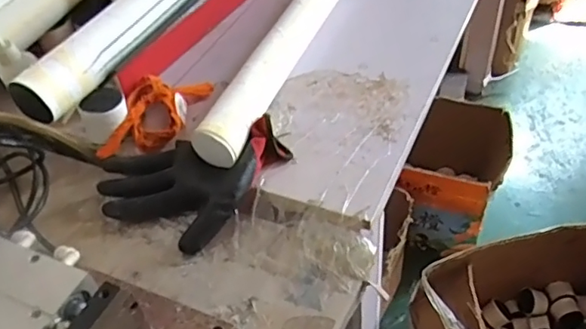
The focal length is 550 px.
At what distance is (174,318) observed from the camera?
48.3 cm

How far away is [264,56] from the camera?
0.645m

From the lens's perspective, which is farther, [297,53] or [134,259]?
[297,53]

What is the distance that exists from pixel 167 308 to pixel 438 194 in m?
0.812

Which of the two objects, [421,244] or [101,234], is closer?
[101,234]

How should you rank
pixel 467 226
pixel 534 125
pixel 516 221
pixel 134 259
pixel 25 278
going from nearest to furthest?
pixel 25 278
pixel 134 259
pixel 467 226
pixel 516 221
pixel 534 125

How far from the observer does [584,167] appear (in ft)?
4.875

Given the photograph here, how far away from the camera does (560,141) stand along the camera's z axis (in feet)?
5.136

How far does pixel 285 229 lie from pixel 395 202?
620 mm

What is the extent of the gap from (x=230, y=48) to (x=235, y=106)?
196 millimetres

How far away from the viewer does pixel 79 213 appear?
0.603m

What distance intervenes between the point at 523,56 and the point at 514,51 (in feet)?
0.512

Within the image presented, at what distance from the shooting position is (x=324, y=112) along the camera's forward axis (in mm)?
640

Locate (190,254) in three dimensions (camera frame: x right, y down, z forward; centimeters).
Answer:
(-10.0, 9.0, 54.2)

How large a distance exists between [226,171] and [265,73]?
0.444 ft

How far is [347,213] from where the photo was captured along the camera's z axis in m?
0.536

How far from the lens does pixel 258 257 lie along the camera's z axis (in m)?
0.530

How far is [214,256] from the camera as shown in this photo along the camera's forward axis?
53.8 cm

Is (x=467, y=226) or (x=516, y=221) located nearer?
(x=467, y=226)

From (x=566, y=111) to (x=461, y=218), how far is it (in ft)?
2.303

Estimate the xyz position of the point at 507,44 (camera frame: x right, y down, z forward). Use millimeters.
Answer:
(656, -363, 1648)

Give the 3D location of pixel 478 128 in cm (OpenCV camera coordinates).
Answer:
(43.8, -8.4, 127.0)

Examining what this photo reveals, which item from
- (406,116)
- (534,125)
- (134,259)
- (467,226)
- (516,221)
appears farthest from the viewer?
(534,125)
